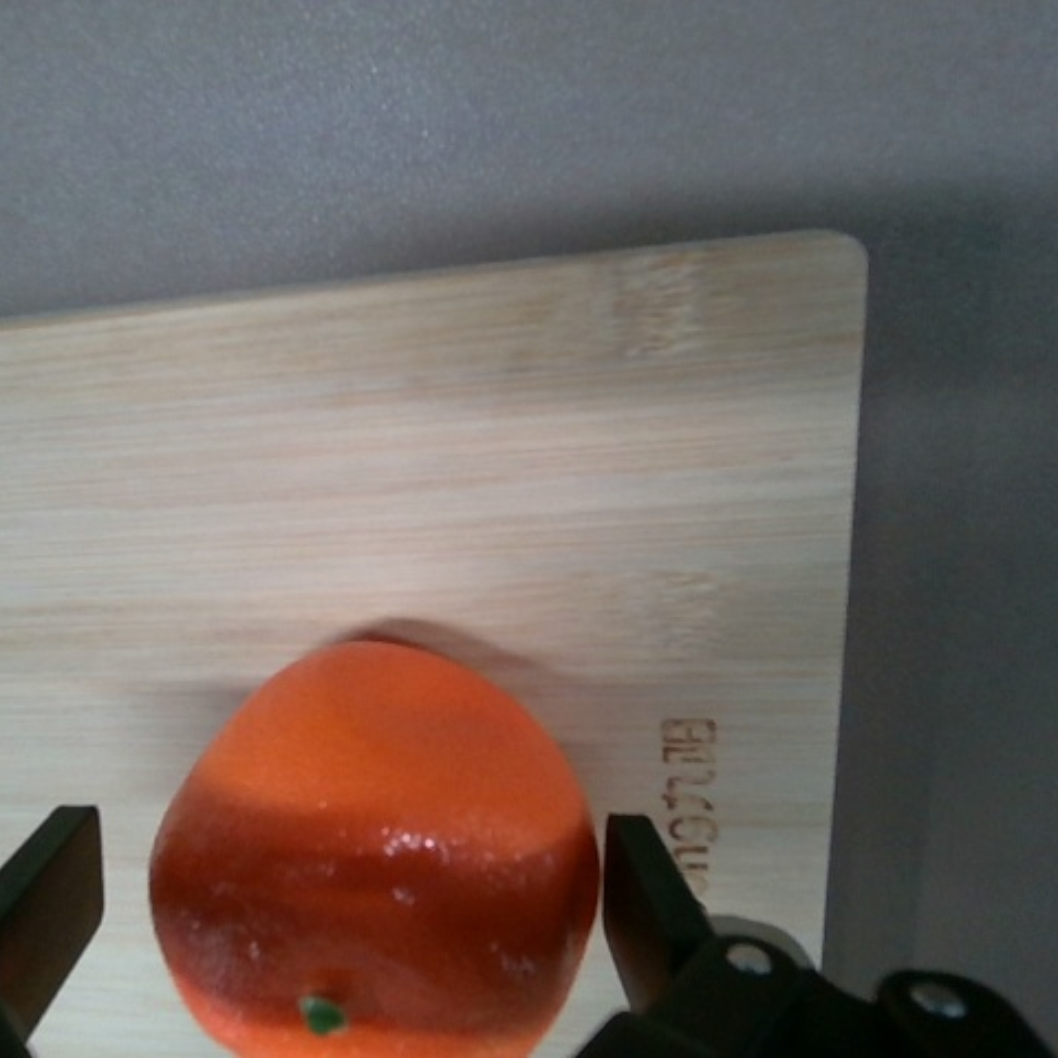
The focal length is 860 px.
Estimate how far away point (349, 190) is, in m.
0.150
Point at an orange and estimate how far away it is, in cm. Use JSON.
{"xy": [375, 876], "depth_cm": 12.0}
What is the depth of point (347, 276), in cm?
15.5
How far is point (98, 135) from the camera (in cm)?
15.3
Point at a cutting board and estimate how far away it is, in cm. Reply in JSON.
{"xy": [250, 488], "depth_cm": 16.0}
